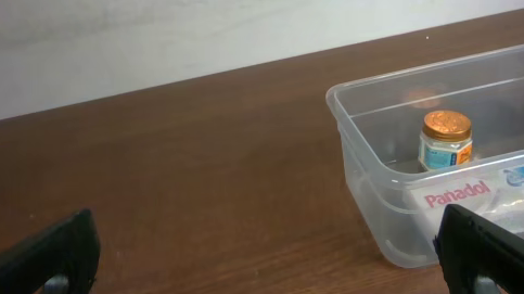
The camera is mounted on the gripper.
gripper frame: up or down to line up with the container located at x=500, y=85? Down.
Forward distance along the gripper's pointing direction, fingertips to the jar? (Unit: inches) 7.8 inches.
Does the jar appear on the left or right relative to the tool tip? Right.
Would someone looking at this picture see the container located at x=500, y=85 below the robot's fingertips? No.
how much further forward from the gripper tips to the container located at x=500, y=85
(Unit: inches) 9.3 inches.
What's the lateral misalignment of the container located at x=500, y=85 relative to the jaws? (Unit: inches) 8.6 inches to the right.
